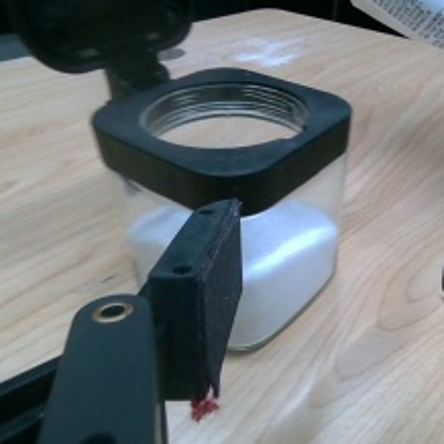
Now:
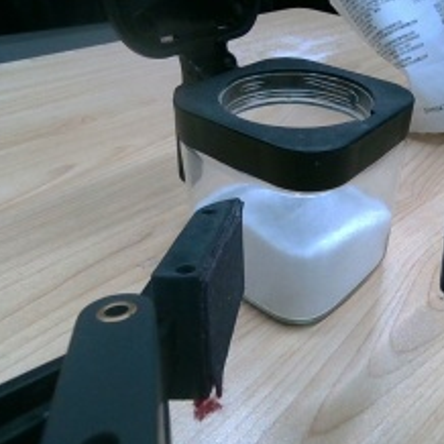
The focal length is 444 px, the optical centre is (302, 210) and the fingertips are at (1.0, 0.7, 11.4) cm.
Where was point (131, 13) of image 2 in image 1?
[41, 26]
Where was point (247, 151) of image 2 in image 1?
[165, 176]
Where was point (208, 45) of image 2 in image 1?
[136, 58]
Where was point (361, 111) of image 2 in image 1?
[299, 124]
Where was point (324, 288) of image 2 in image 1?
[265, 312]
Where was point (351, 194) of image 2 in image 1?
[293, 211]
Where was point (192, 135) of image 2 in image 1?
[112, 158]
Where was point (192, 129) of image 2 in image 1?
[111, 152]
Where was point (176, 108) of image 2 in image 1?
[94, 130]
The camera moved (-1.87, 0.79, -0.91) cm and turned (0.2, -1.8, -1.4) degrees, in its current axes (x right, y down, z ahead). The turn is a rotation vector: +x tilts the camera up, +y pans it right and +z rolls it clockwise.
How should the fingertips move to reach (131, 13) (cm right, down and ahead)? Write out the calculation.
Same point in image 1: (41, 26)
Lens distortion: small
Corrected for the turn = (41, 26) rotated by (-0.2, 1.8, 1.4) degrees = (64, 25)
Disparity in x = 64 − 131 = -67 px
Pixels from centre = 64 − 302 = -238 px
Depth = (focal length × move right − pixels from centre × move ahead) ÷ disparity = (444 × (-1.87) − (-238) × (-0.91)) ÷ (-67) = (-830.28 − 216.58) ÷ (-67) = -1046.86 ÷ (-67) = 15.6 cm
Right of the camera = (x − centre x) × depth ÷ focal length = (131 − 302) × 15.6 ÷ 444 = -6.0 cm
Down from the camera = (y − centre y) × depth ÷ focal length = (13 − 210) × 15.6 ÷ 444 = -6.9 cm
From the fingertips = (right, down, depth) − fingertips = (-6.0, -6.9, 15.6) − (1.0, 0.7, 11.4) = (-7.0, -7.6, 4.2) cm
If I closed now, would that point be between the fingertips? no
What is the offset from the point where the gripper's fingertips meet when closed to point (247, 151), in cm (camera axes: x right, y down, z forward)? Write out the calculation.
Same point in image 1: (165, 176)
Lens distortion: small
Corrected for the turn = (165, 176) rotated by (-0.2, 1.8, 1.4) degrees = (181, 175)
Disparity in x = 181 − 247 = -66 px
Pixels from centre = 181 − 302 = -121 px
Depth = (focal length × move right − pixels from centre × move ahead) ÷ disparity = (444 × (-1.87) − (-121) × (-0.91)) ÷ (-66) = (-830.28 − 110.11) ÷ (-66) = -940.39 ÷ (-66) = 14.2 cm
Right of the camera = (x − centre x) × depth ÷ focal length = (247 − 302) × 14.2 ÷ 444 = -1.8 cm
Down from the camera = (y − centre y) × depth ÷ focal length = (151 − 210) × 14.2 ÷ 444 = -1.9 cm
From the fingertips = (right, down, depth) − fingertips = (-1.8, -1.9, 14.2) − (1.0, 0.7, 11.4) = (-2.8, -2.6, 2.8) cm
If I closed now, would that point be between the fingertips? no
